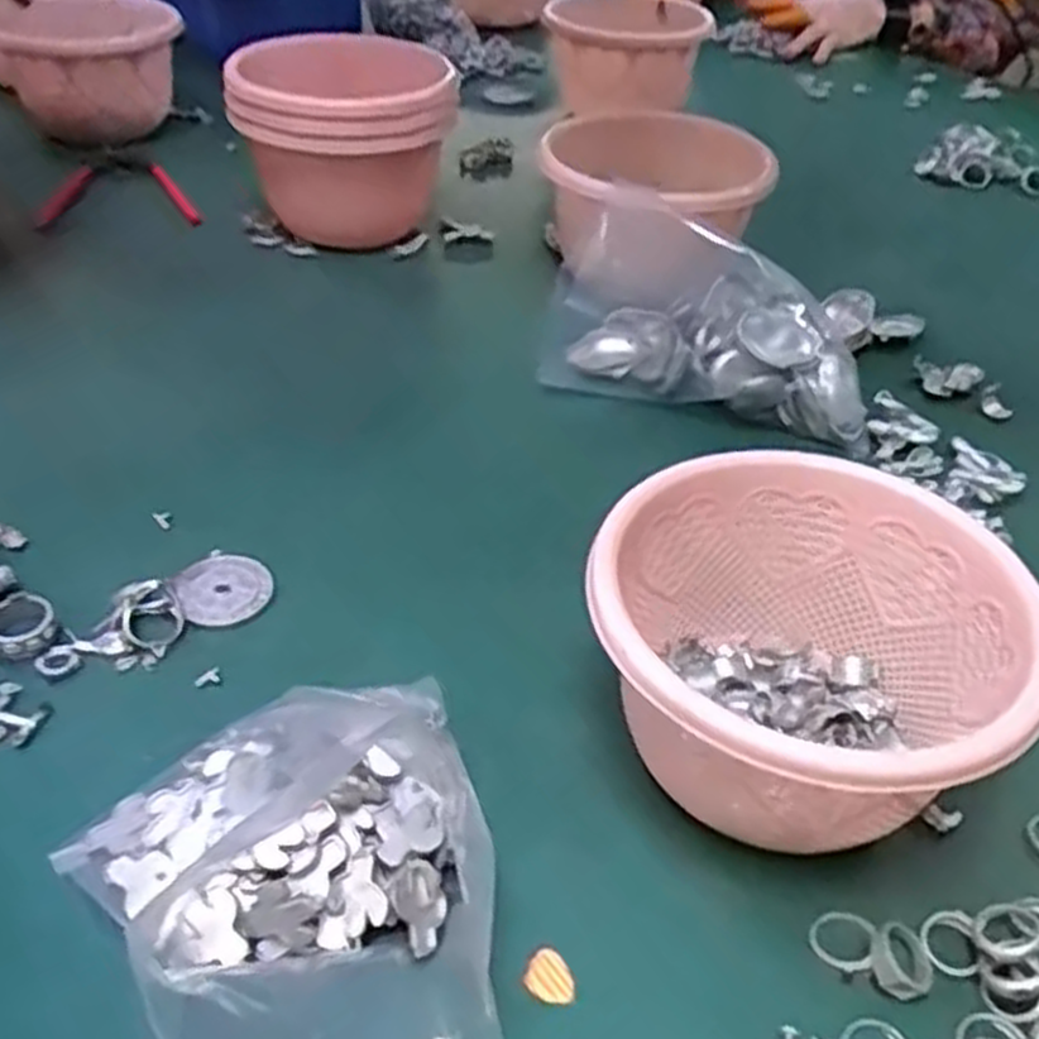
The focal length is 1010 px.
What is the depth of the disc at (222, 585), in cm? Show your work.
Endpoints: (170, 586), (274, 586)
True size ≈ 4.7 cm
Size in pixels = 274 − 170 = 104 px
Depth = focal length × true size ÷ size in pixels = 1010 × 4.7 ÷ 104 = 45.6 cm
